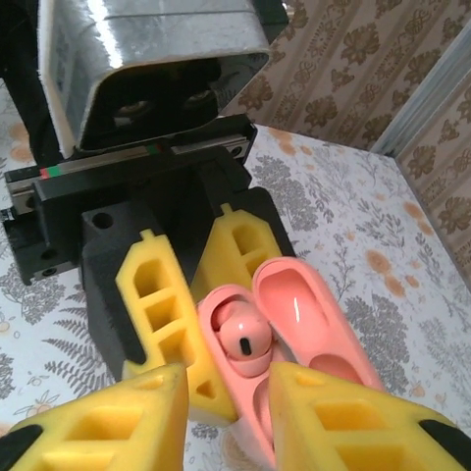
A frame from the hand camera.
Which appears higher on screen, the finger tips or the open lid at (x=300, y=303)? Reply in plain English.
The open lid at (x=300, y=303) is higher in the picture.
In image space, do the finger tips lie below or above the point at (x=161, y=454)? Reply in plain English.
In the photo, the finger tips are above the point at (x=161, y=454).
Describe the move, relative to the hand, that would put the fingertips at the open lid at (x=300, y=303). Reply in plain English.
Looks like 0.023 m right, 0.002 m up and 0.029 m forward.
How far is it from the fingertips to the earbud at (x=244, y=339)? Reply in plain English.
Estimated at 0.017 m.
